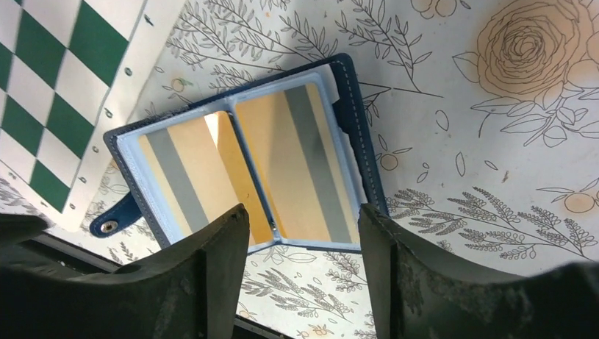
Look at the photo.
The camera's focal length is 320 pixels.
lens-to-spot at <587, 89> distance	5.0 inches.
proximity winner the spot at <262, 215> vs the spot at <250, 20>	The spot at <250, 20>.
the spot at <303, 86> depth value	5.9 inches.
